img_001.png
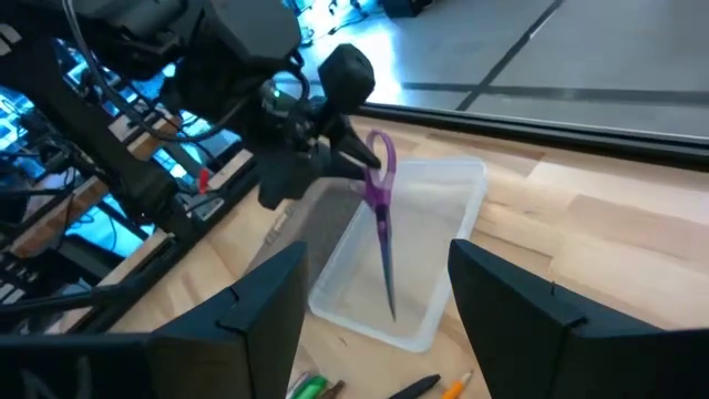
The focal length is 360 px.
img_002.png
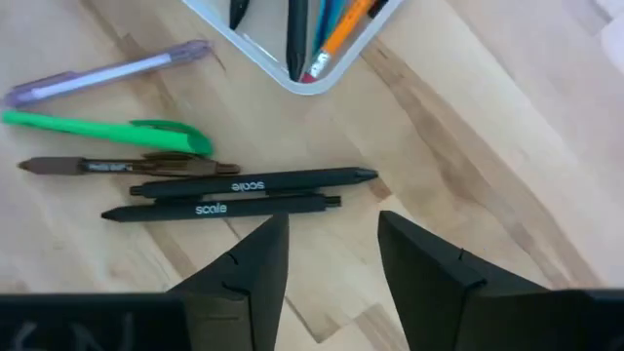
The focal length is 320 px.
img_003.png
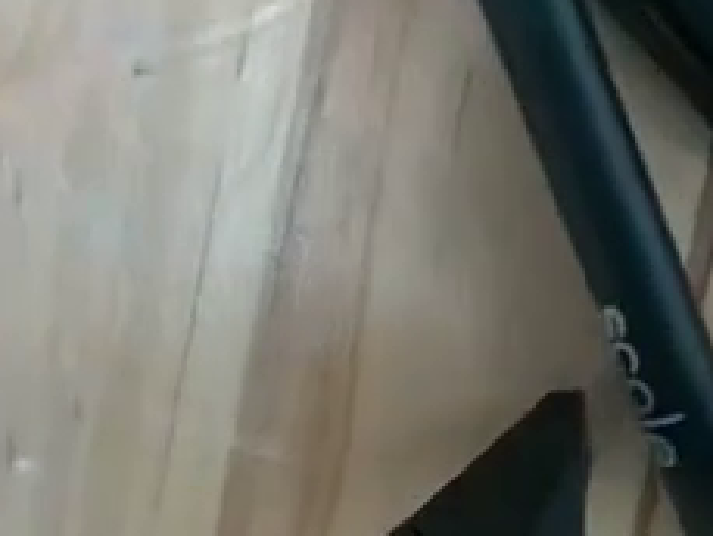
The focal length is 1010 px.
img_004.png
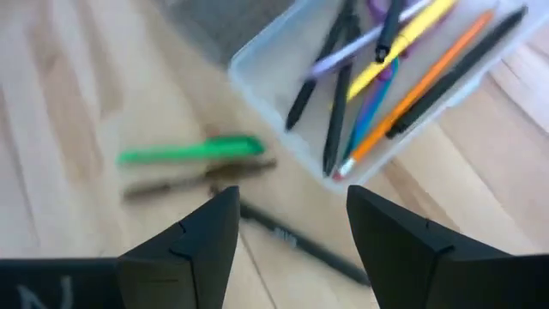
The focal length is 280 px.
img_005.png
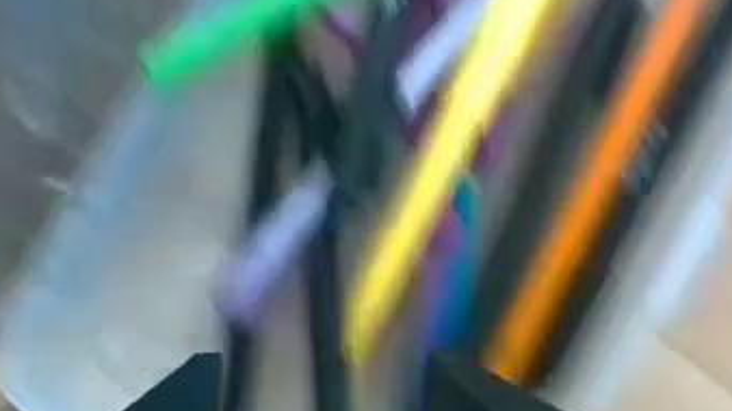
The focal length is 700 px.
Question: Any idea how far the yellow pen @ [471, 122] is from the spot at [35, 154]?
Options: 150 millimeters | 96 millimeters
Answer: 150 millimeters

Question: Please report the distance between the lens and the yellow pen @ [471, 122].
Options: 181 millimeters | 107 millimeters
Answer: 181 millimeters

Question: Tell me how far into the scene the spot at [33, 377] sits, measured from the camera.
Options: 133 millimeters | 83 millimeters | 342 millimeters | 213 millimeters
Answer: 213 millimeters

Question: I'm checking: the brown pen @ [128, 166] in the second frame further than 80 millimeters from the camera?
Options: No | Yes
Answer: Yes

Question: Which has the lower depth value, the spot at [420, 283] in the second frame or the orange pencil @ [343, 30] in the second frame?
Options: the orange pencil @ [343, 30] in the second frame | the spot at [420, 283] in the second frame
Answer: the spot at [420, 283] in the second frame

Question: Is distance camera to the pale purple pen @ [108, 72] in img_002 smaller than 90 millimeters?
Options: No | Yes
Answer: No

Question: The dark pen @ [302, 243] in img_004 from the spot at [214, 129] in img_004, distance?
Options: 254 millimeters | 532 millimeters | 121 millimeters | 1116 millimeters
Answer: 121 millimeters

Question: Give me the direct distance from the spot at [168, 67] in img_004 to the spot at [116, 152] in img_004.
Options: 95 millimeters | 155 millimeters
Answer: 95 millimeters

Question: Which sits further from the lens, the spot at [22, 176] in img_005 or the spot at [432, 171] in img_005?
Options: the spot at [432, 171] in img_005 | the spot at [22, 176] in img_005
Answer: the spot at [22, 176] in img_005

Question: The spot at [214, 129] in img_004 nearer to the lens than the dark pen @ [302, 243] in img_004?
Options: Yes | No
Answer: No

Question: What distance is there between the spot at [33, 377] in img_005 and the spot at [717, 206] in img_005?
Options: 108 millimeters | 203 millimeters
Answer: 203 millimeters

